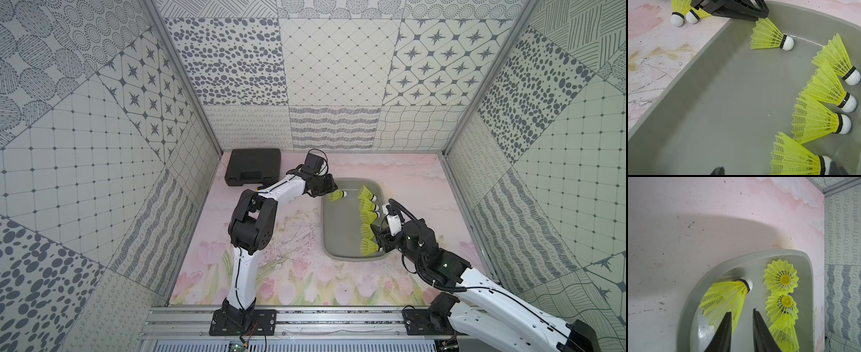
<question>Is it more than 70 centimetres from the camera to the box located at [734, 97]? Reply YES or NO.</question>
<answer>NO.</answer>
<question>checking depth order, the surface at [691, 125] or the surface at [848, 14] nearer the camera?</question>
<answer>The surface at [691, 125].</answer>
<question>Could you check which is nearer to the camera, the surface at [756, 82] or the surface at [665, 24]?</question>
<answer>The surface at [756, 82].</answer>
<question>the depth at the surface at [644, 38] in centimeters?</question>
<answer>Approx. 43.8 centimetres.</answer>
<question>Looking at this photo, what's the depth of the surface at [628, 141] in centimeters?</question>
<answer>Approx. 24.5 centimetres.</answer>
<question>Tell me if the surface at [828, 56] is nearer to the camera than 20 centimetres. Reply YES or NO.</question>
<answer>NO.</answer>
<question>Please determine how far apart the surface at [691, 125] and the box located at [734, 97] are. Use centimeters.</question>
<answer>Approx. 7.7 centimetres.</answer>
